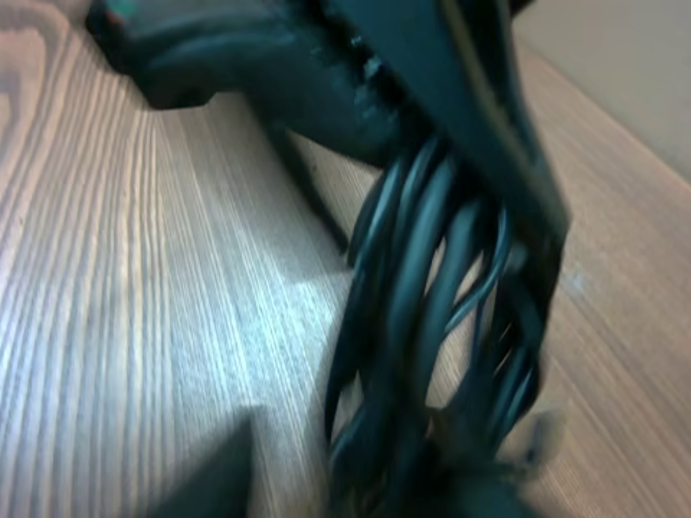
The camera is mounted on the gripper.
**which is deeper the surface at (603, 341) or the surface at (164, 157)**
It would be the surface at (164, 157).

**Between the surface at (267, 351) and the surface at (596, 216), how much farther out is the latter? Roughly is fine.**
134 millimeters more distance.

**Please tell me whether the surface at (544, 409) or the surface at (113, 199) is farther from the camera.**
That would be the surface at (113, 199).

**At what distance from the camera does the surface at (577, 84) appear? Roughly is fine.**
It's 584 millimeters away.

